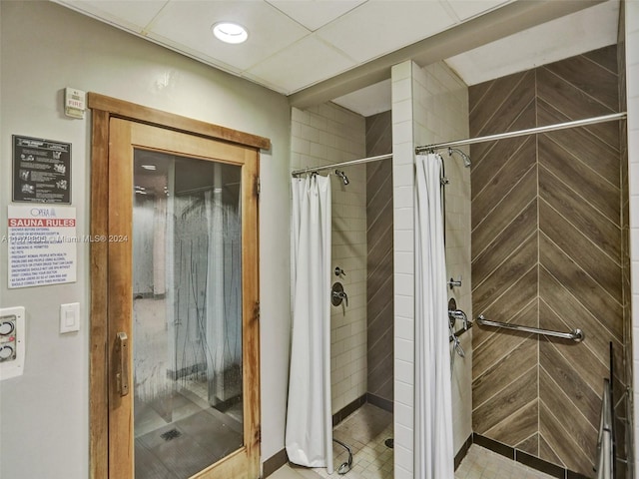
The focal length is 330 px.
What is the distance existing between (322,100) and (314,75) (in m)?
0.28

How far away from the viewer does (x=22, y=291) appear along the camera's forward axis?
1.34 meters

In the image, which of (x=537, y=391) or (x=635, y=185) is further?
(x=537, y=391)

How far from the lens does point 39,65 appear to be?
138cm

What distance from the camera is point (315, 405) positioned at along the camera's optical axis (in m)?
2.22

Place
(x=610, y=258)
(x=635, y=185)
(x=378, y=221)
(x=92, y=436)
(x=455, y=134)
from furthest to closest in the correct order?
(x=378, y=221), (x=455, y=134), (x=610, y=258), (x=92, y=436), (x=635, y=185)

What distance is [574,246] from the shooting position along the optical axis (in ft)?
6.98

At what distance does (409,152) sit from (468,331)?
4.89 ft

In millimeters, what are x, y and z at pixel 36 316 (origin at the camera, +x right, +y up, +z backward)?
(-1184, -324, -1370)

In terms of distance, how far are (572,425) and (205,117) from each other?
304 cm

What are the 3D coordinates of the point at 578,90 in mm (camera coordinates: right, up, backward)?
(1685, 971, -2131)

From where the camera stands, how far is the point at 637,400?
124 cm

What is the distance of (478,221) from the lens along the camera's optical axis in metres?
2.55

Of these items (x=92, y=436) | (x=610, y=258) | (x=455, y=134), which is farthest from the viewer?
(x=455, y=134)

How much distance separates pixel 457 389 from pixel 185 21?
8.91ft

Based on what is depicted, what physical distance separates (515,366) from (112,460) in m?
2.54

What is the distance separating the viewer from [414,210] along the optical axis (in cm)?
185

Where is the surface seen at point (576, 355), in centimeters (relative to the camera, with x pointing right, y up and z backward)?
(168, -76, -213)

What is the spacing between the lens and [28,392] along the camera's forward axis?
4.41ft

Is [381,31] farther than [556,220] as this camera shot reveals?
No

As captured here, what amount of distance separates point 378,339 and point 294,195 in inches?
65.8

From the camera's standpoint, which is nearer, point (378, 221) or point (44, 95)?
point (44, 95)

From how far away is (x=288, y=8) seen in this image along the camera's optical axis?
4.78ft
